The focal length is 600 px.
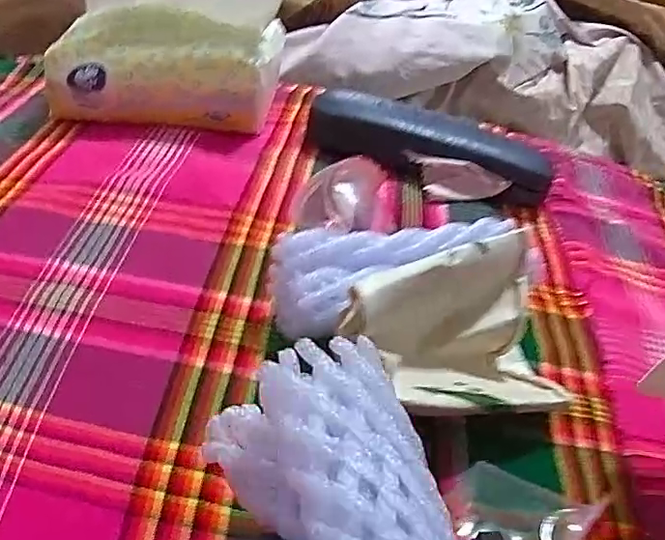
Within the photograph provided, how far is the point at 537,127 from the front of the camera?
0.647 metres

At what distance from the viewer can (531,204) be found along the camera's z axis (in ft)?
1.102

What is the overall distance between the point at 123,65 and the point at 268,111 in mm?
95

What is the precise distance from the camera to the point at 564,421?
21.1 centimetres

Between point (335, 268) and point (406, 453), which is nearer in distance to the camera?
point (406, 453)

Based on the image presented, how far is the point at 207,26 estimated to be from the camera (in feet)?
1.071

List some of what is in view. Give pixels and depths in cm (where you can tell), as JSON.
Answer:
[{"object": "white foam fruit net", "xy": [366, 534]}, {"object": "tissue pack", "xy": [168, 61], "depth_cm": 31.7}, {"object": "clear wrapper", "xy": [531, 520]}]

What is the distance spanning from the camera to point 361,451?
115 mm

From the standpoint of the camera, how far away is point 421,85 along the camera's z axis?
0.579 meters

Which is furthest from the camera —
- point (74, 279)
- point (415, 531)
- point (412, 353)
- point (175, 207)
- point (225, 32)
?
point (225, 32)

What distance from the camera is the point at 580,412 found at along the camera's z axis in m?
0.217

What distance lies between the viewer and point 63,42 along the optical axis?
312 mm

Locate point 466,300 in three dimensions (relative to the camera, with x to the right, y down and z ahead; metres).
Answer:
(0.047, 0.010, 0.206)

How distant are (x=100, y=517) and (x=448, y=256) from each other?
0.137 meters

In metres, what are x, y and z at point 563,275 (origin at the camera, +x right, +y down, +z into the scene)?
(0.118, 0.000, 0.290)

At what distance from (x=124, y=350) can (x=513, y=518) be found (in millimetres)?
143

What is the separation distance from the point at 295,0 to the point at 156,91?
288 millimetres
